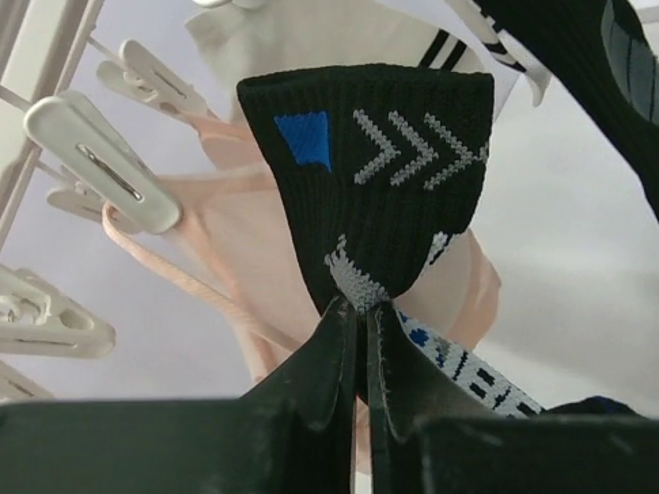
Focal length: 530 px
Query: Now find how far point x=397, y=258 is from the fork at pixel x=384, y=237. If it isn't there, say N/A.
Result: N/A
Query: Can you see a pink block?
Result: nope
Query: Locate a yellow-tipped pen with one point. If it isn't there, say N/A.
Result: N/A
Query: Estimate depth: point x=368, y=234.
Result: 125 millimetres
